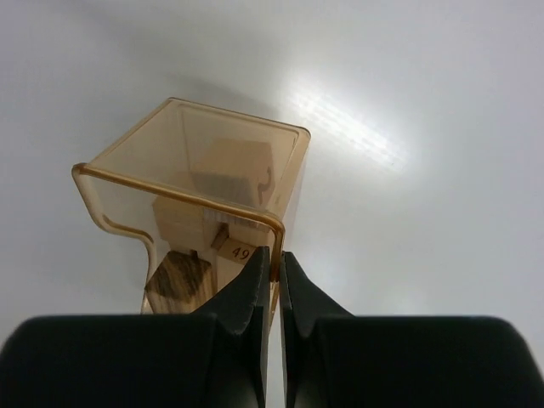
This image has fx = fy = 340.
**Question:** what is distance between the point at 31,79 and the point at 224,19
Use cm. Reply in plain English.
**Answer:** The actual distance between the point at 31,79 and the point at 224,19 is close to 13.1cm.

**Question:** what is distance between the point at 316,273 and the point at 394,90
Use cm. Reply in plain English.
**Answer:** The actual distance between the point at 316,273 and the point at 394,90 is close to 15.1cm.

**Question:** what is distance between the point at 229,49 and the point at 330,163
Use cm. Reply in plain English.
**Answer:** The actual distance between the point at 229,49 and the point at 330,163 is close to 10.3cm.

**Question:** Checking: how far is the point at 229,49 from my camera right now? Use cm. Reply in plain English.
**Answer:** From the look of it, the point at 229,49 is 21.4cm from the camera.

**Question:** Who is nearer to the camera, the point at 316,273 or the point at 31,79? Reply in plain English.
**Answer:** Between the point at 316,273 and the point at 31,79, the lens is nearest to the point at 31,79.

